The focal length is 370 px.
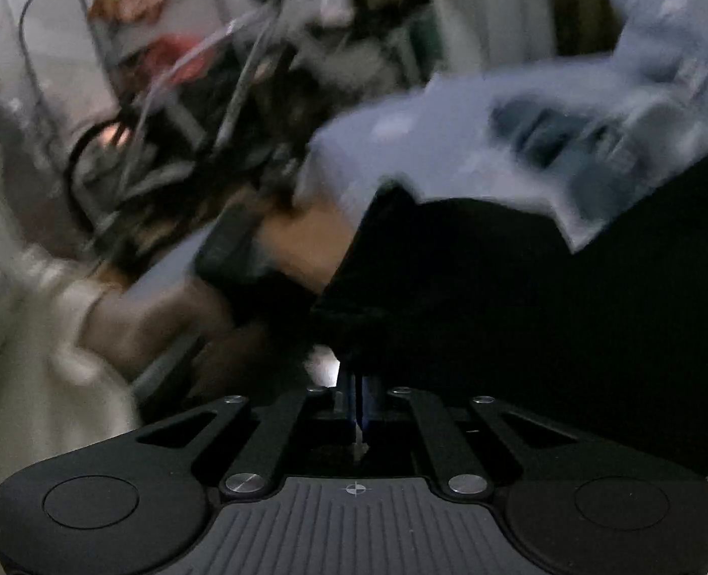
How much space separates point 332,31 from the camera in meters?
1.293

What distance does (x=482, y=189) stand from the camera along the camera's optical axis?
479mm

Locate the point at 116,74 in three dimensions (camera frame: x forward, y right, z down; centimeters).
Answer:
(135.2, -114.8, -101.9)

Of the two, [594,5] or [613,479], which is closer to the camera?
[613,479]

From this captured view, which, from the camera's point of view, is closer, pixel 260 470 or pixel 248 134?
pixel 260 470

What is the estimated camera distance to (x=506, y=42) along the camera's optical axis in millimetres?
1039

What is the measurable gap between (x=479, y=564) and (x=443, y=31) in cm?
162.2

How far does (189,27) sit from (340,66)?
816mm

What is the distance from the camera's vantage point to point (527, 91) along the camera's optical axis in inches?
27.38

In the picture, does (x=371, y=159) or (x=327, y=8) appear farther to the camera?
(x=327, y=8)

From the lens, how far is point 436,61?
4.748 ft

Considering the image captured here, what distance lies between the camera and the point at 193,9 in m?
1.339

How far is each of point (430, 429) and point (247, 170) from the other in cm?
157.8

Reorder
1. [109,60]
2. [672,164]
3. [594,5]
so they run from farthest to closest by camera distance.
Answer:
[109,60] → [594,5] → [672,164]

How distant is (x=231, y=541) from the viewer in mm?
43

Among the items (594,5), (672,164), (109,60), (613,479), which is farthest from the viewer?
(109,60)

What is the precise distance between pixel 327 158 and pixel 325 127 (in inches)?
5.54

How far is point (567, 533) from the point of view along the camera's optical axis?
4.1 cm

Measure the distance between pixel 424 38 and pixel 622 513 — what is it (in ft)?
5.917

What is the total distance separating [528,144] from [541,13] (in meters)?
0.981

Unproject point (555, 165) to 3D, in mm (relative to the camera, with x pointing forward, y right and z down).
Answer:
(438, 269, -162)

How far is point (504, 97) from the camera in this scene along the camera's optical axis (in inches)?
27.23

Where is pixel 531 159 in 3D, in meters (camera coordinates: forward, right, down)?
(0.497, 0.262, -0.188)
